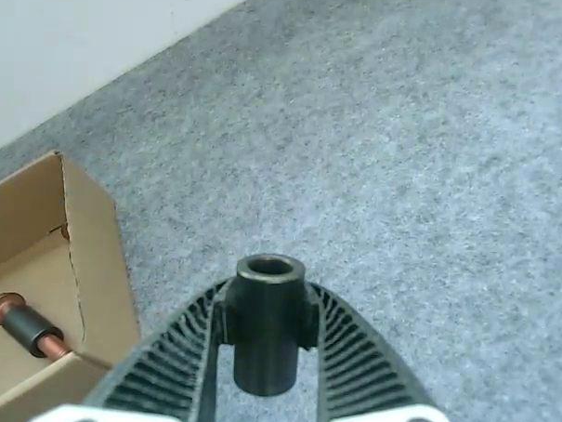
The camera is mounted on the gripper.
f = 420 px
**What's the depth to the black sleeve at pixel (265, 344)?**
About 112mm.

**what is distance of point (279, 301) to the camera**
109mm, roughly.

**How much distance lies between the black sleeve at pixel (265, 344) and point (519, 252), point to point?**
I get 138mm.

**So which is further, point (519, 252) or point (385, 193)?**
I'd go with point (385, 193).

**Quick one: depth of point (259, 415)?**
About 187mm from the camera.

**farther from camera: point (546, 261) or point (265, 264)?**
It would be point (546, 261).

**distance camera point (301, 315)**
Maybe 114mm.

